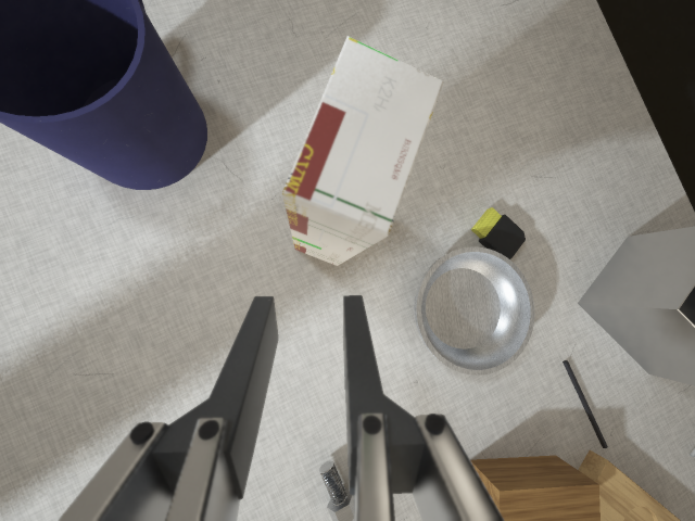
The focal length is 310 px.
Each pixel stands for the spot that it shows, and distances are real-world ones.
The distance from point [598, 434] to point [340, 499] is 227 mm.
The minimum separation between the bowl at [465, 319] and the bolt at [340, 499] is 108 mm.
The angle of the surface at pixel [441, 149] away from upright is 90 deg.
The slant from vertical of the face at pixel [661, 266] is 0 deg.
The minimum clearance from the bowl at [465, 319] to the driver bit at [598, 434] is 60 mm.
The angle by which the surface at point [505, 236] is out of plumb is 90 deg.
